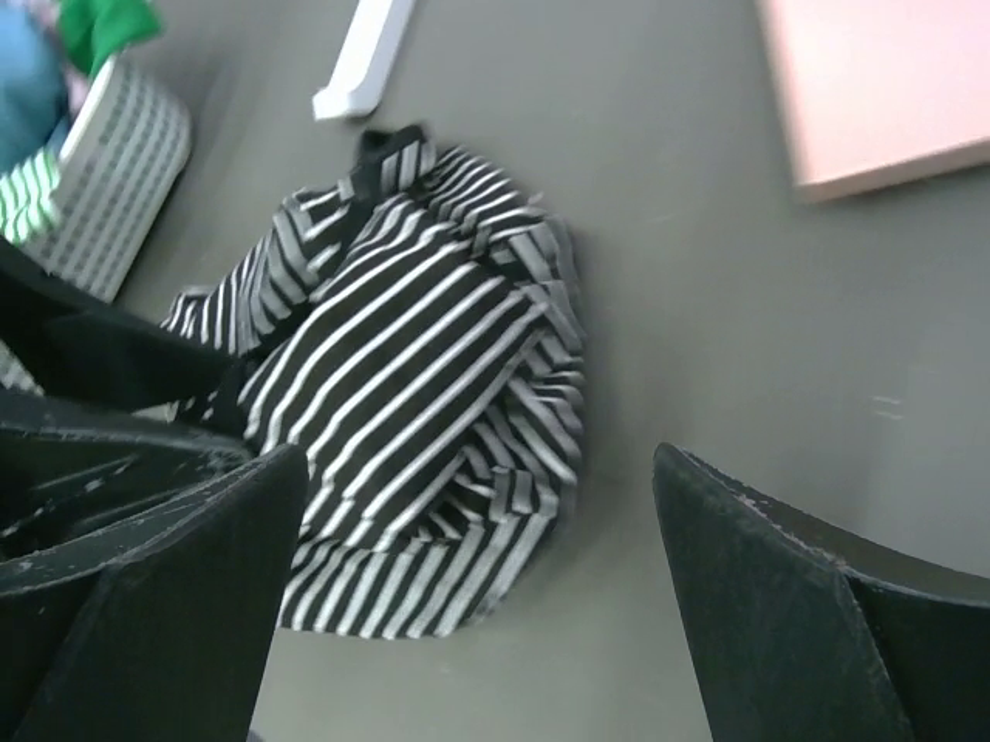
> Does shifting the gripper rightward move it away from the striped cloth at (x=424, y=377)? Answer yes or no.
Yes
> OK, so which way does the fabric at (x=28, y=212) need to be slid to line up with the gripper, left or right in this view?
Right
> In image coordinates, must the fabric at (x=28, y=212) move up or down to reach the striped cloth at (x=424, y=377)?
Down
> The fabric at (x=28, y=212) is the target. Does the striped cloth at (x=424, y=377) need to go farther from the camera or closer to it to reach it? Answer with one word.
Farther
